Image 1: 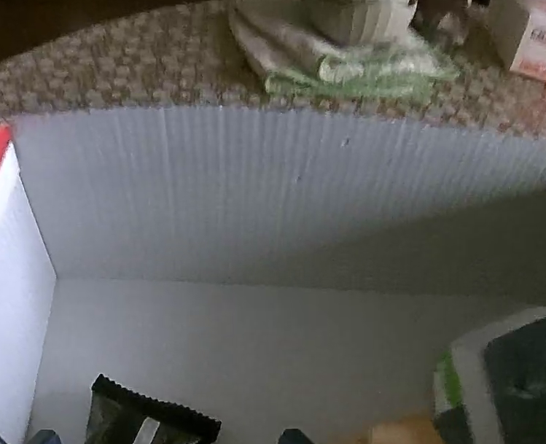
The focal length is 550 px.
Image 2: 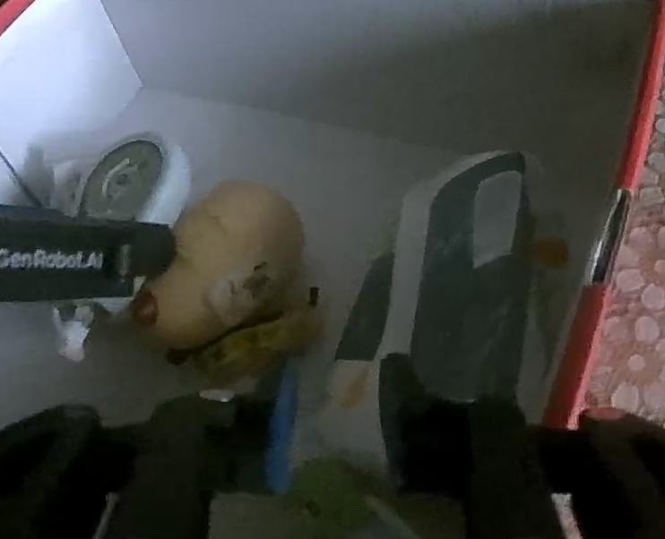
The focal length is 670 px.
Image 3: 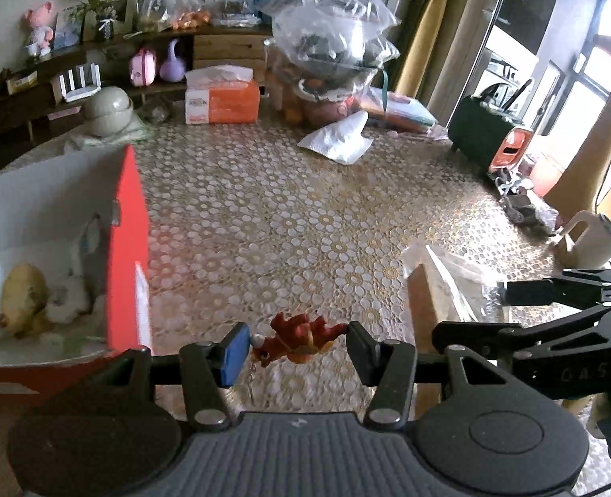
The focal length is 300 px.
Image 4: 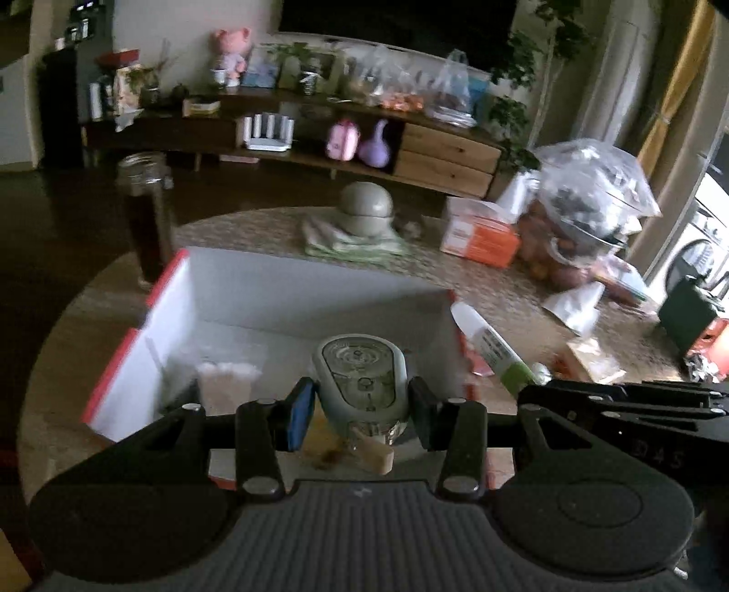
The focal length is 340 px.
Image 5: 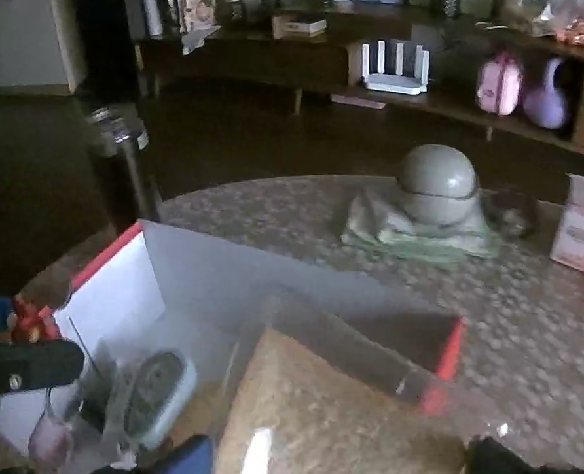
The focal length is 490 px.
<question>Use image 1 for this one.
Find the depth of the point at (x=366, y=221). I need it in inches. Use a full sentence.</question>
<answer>The depth at the point at (x=366, y=221) is 9 in.</answer>
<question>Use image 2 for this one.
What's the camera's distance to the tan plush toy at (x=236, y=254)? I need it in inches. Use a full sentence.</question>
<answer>The range from the camera to the tan plush toy at (x=236, y=254) is 9 in.</answer>
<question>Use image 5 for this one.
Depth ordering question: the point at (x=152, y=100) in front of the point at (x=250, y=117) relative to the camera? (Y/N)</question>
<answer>N.</answer>
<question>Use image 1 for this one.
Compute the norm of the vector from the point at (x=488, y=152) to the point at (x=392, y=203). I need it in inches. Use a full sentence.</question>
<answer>distance from the point at (x=488, y=152) to the point at (x=392, y=203) is roughly 2 in</answer>
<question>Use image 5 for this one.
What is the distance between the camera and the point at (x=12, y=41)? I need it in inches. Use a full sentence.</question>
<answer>Relative to the camera, the point at (x=12, y=41) sits at a depth of 110 in.</answer>
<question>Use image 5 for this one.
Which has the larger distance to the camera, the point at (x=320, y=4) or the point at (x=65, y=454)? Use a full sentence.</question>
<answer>Of the point at (x=320, y=4) and the point at (x=65, y=454), the one with the larger depth is the point at (x=320, y=4).</answer>
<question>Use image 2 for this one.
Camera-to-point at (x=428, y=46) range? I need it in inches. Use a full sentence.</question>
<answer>The z-distance from the camera to the point at (x=428, y=46) is 10 in.</answer>
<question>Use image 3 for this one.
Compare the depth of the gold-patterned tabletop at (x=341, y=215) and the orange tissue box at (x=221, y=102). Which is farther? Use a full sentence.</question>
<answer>Of the gold-patterned tabletop at (x=341, y=215) and the orange tissue box at (x=221, y=102), the camera is farther from the orange tissue box.</answer>
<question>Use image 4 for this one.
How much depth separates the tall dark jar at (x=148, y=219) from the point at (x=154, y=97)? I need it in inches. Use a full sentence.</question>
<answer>The depth of the point at (x=154, y=97) minus the depth of the tall dark jar at (x=148, y=219) comes out to 47 in.</answer>
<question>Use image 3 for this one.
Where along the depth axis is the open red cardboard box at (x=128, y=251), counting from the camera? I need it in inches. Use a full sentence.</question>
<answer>The open red cardboard box at (x=128, y=251) has a depth from the camera of 8 in.</answer>
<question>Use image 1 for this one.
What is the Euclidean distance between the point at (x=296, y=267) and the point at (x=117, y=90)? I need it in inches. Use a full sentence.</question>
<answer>A string stretched from the point at (x=296, y=267) to the point at (x=117, y=90) would measure 8 in.</answer>
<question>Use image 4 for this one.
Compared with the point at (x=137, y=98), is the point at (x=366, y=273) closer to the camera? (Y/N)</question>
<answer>Y.</answer>
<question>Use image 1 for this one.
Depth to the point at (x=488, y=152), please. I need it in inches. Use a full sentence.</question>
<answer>The distance between the camera and the point at (x=488, y=152) comes out to 8 in.</answer>
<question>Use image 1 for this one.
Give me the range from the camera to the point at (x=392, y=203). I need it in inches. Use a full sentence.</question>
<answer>Looking through the camera, the point at (x=392, y=203) is about 9 in away.</answer>
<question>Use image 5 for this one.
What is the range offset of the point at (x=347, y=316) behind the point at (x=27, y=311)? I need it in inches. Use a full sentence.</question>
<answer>The distance from the camera to the point at (x=347, y=316) exceeds that to the point at (x=27, y=311) by 6 in.</answer>
